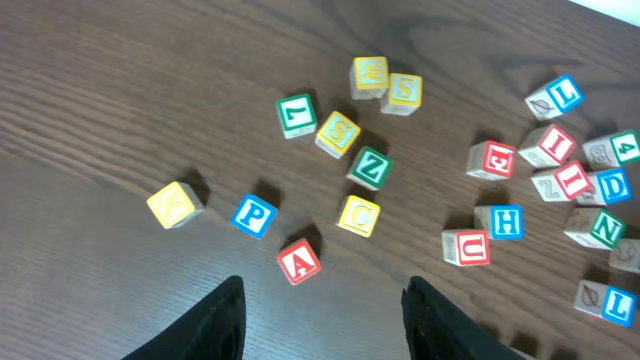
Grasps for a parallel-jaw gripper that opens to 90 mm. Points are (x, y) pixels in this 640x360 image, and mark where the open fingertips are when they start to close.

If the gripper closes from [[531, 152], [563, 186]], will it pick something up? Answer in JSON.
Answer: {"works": false, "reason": "too_narrow"}

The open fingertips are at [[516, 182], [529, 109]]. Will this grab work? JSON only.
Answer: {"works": false, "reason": "blocked"}

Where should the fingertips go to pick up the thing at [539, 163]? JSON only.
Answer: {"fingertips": [[514, 176], [576, 148]]}

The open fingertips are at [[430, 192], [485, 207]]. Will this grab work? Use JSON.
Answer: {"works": false, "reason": "misses"}

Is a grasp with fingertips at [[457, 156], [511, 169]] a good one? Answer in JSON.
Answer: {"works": true}

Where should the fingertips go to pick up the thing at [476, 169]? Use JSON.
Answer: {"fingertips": [[448, 145], [519, 181]]}

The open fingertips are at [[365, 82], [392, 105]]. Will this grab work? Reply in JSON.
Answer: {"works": false, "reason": "too_narrow"}

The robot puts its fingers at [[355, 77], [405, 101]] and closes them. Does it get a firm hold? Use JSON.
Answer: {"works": false, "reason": "too_narrow"}

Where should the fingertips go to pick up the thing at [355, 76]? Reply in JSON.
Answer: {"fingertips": [[369, 115], [392, 67]]}

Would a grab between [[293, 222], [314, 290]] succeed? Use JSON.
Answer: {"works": true}

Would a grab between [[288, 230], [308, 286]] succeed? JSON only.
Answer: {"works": true}

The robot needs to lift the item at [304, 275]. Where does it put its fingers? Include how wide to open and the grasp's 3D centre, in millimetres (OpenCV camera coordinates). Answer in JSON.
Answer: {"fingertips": [[273, 272], [322, 244]], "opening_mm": 52, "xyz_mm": [-22, 72, 303]}

